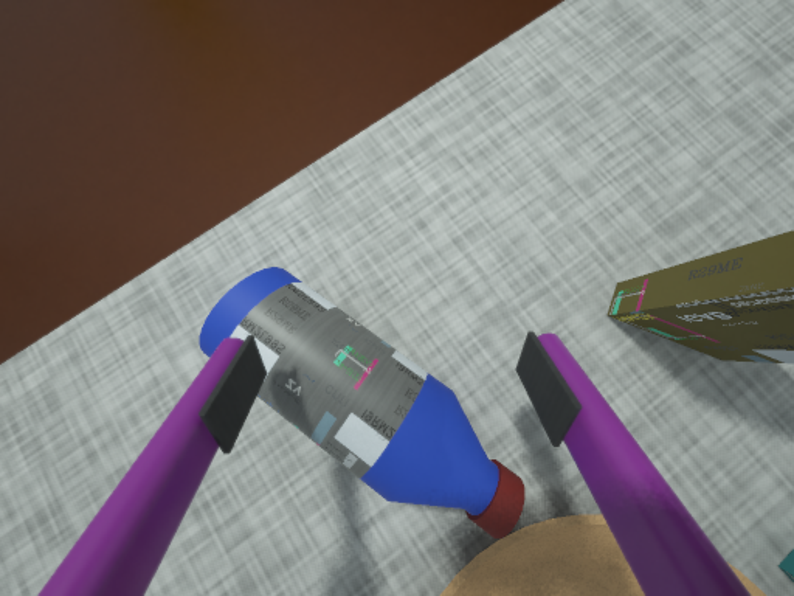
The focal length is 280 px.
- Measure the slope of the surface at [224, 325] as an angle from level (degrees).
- 10 degrees.
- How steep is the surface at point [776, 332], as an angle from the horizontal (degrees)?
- 90 degrees.
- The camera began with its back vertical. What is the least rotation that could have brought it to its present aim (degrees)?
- 80 degrees.
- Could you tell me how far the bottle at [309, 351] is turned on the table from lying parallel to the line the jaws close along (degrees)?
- 36 degrees.
